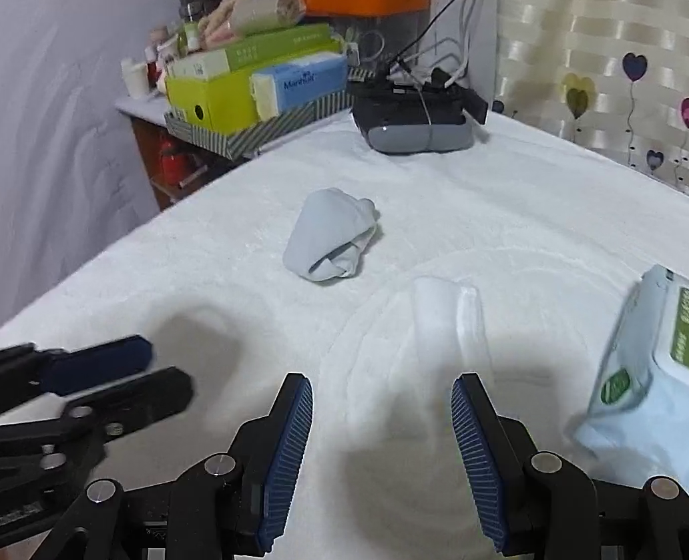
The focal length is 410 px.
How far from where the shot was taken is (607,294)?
0.280 meters

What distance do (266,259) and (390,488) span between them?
21.4 centimetres

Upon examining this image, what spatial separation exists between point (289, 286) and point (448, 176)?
0.708 ft

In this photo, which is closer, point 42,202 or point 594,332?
point 594,332

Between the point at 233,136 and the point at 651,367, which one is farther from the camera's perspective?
the point at 233,136

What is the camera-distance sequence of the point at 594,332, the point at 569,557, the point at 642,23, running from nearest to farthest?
1. the point at 569,557
2. the point at 594,332
3. the point at 642,23

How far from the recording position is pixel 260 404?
0.244 m

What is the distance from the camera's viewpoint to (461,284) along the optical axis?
0.284 meters

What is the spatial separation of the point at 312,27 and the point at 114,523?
2.294 feet

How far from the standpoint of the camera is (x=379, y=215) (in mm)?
377

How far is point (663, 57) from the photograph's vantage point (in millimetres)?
403

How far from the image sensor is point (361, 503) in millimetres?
194

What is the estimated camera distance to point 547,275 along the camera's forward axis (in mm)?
302

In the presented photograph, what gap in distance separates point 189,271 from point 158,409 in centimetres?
22.0

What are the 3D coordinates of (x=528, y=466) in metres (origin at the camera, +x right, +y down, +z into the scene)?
(0.037, 0.038, 0.072)

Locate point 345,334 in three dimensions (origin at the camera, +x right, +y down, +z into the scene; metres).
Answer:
(0.001, 0.037, 0.279)

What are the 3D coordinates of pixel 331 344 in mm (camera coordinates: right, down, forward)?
(-9, 43, 274)

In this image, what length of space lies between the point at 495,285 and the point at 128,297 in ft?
1.006

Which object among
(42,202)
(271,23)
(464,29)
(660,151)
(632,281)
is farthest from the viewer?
(42,202)

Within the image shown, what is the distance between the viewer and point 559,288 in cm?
29.0

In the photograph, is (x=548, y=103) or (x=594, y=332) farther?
(x=548, y=103)

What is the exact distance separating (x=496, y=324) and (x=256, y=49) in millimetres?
511

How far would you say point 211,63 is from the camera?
494 millimetres
